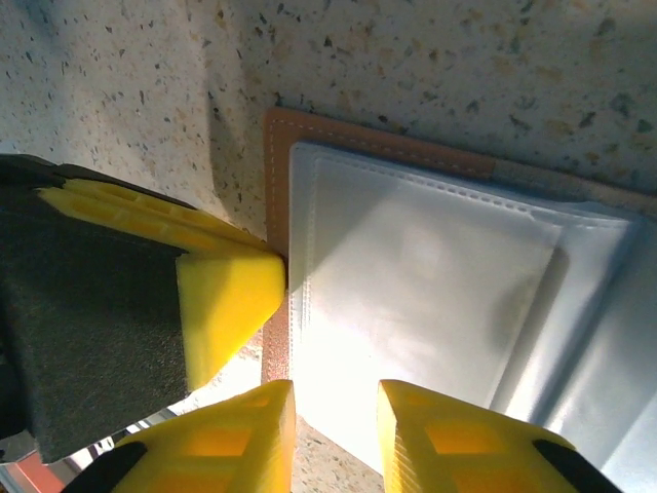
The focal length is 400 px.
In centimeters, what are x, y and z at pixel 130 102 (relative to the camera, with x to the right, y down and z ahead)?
(-6.8, -5.1, 13.6)

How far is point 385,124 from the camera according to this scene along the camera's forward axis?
88mm

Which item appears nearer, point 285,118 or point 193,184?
point 285,118

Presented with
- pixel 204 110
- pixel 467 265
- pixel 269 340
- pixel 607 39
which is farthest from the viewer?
pixel 269 340

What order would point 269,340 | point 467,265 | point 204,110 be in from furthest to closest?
point 269,340
point 204,110
point 467,265

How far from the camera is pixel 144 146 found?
0.469 ft

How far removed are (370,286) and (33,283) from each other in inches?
2.79

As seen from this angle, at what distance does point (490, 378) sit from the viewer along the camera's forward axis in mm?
90

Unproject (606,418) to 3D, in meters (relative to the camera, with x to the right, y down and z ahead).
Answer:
(0.053, 0.032, 0.077)

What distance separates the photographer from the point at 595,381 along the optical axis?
75 mm

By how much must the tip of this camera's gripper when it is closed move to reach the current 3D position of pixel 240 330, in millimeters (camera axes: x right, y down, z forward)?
(-25, -14, 12)

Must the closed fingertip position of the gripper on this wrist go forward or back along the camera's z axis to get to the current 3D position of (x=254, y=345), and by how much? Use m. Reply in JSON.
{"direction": "forward", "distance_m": 0.064}

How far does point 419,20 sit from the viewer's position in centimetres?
7.5

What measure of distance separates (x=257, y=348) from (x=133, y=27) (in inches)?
4.58

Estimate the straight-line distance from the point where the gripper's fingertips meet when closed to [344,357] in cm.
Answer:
2.4

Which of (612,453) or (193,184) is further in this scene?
(193,184)

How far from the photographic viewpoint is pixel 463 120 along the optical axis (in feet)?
0.26

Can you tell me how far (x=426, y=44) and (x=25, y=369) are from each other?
0.10 metres

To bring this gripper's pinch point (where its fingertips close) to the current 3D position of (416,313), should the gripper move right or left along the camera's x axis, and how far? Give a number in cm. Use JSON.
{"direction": "right", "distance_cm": 1.9}

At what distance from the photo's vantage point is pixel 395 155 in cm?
8.6

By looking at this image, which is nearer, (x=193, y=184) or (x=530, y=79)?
(x=530, y=79)

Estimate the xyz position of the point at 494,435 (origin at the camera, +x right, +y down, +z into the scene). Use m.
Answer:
(0.027, 0.030, 0.065)

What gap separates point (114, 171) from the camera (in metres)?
0.16

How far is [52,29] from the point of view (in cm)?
14.4

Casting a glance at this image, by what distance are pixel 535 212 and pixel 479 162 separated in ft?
0.05

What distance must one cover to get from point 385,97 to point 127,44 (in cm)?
9.1

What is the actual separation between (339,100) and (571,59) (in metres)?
0.05
